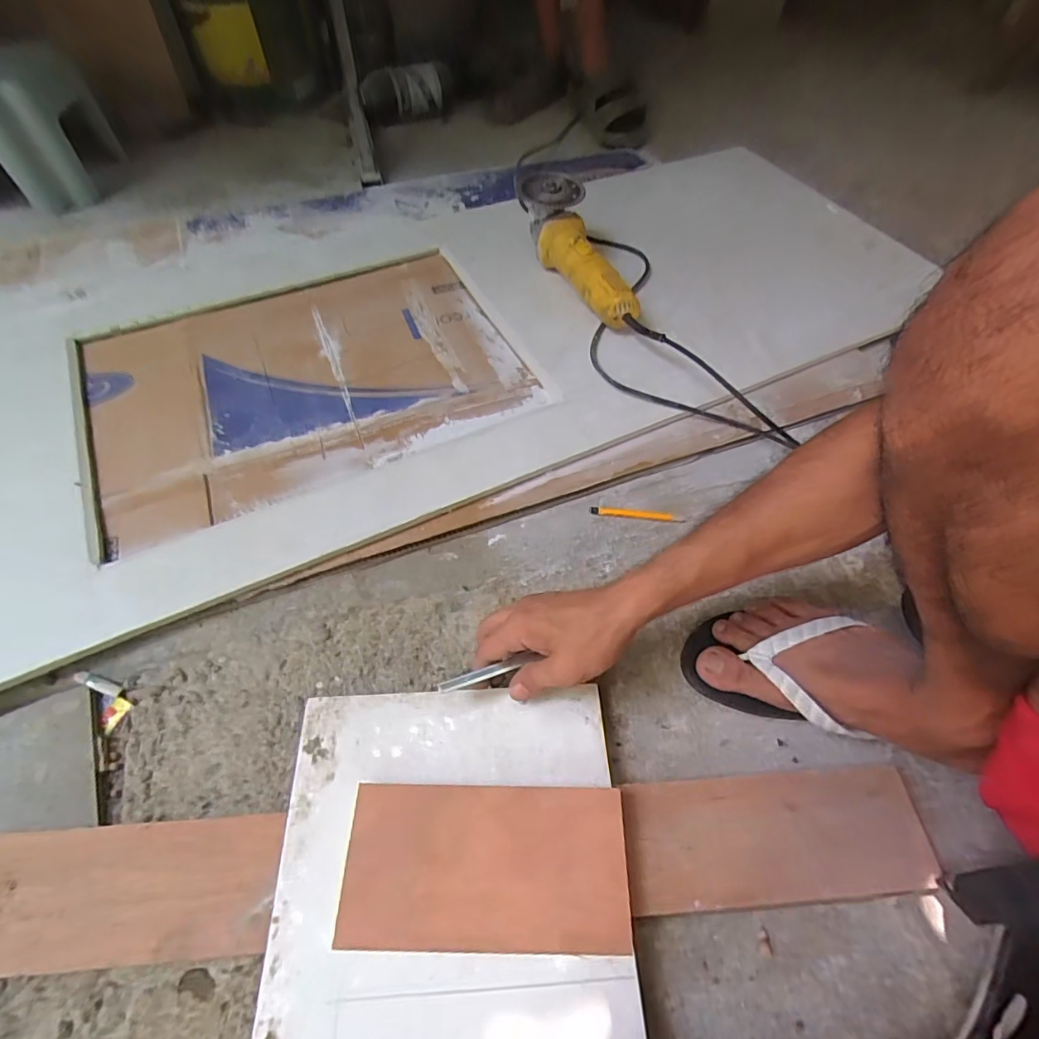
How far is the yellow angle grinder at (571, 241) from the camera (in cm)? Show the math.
Edge pixels: (541, 171), (618, 330)
Physical size ≈ 25.6 cm
Size in pixels = √((618 - 541)² + (330 - 171)²) = 177 px
Focal length ≈ 530 px
Distance = focal length · physical size / size in pixels = 530 · 25.6 / 177 = 76.7 cm
